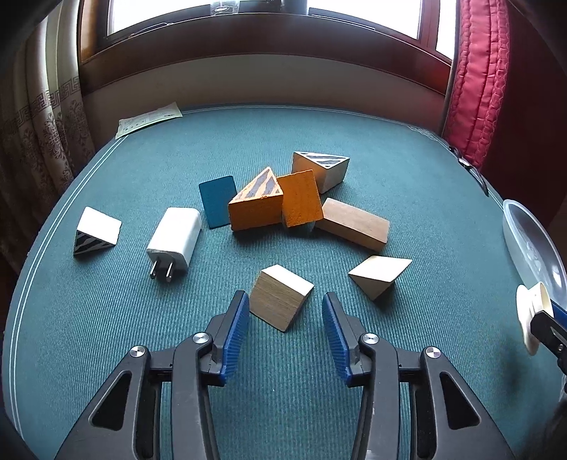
(1) Which way, closer to the camera or farther from it, must the paper at pixel [149, 119] be carried to arrive at the white wedge at pixel [97, 232]?
Solution: closer
(2) vertically in the picture, does the paper at pixel [149, 119] go down or up to reach the blue card?
Solution: down
(3) As seen in the frame, should the pale prism be carried up or down to reach the paper at pixel [149, 119]?
Solution: up
(4) Looking at the gripper camera image, is the plain wooden cube at pixel [280, 297] wider than 10 millimetres?
Solution: yes
